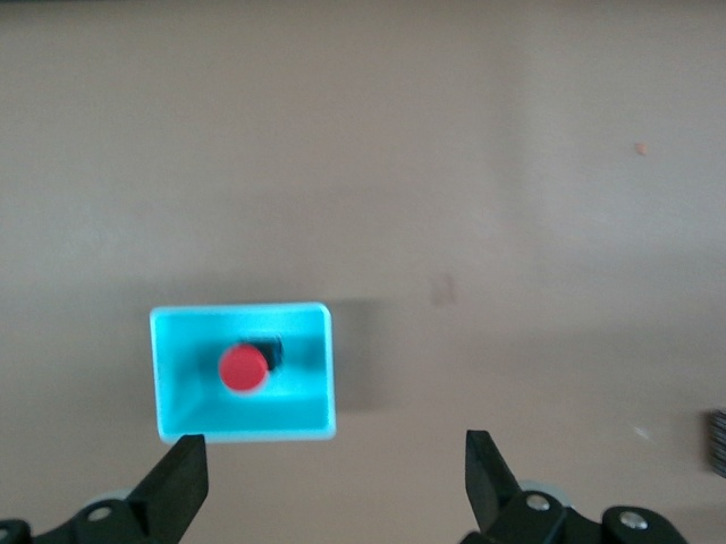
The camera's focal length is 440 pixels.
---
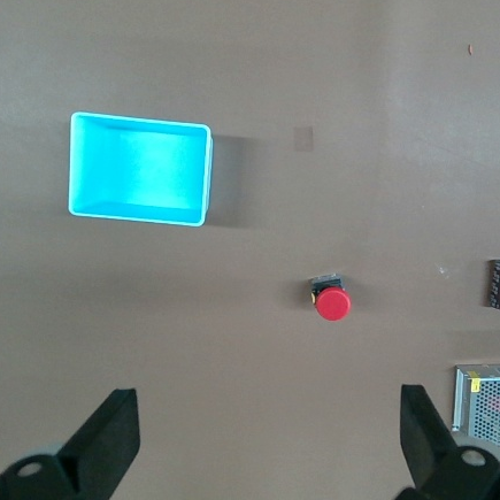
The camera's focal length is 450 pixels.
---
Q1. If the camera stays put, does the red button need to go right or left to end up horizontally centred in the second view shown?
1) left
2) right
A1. 1)

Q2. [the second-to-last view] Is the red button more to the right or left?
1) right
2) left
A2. 2)

